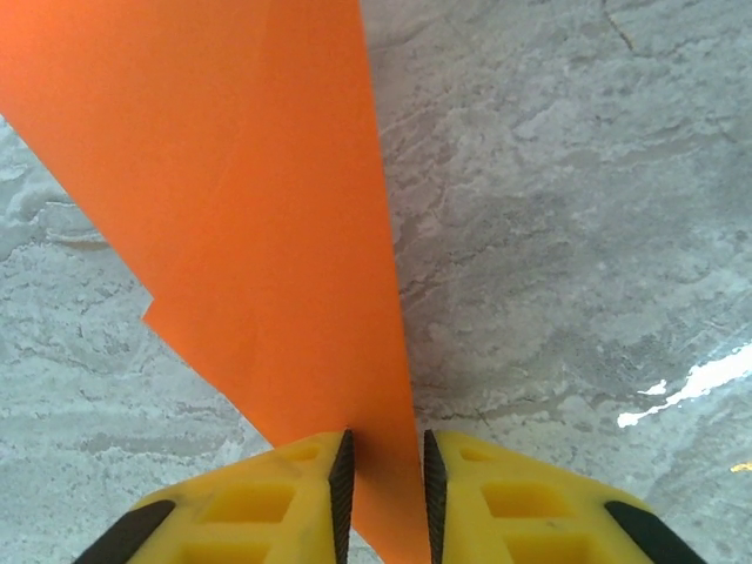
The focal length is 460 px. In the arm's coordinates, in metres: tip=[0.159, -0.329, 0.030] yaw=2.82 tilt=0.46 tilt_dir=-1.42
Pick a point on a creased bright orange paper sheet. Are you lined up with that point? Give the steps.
Creased bright orange paper sheet: at (207, 129)
Spot straight below the gripper: (401, 431)
Error right in the image ≈ -0.047 m
Error up in the image ≈ 0.072 m
Image right, in the arm's axes = (cos(yaw), sin(yaw)) = (cos(2.82), sin(2.82)) = (-0.949, 0.316)
Image up, in the arm's axes = (-sin(yaw), cos(yaw)) = (-0.316, -0.949)
Move = error right * image right + error up * image up = -0.047 * (-0.949, 0.316) + 0.072 * (-0.316, -0.949) = (0.022, -0.083) m
Goal = tip + move = (0.159, -0.329) + (0.022, -0.083) = (0.181, -0.412) m
Length of the move = sqrt(0.022^2 + (-0.083)^2) = 0.086 m
Lined up (within 0.02 m)? 0.086 >= 0.02, so no
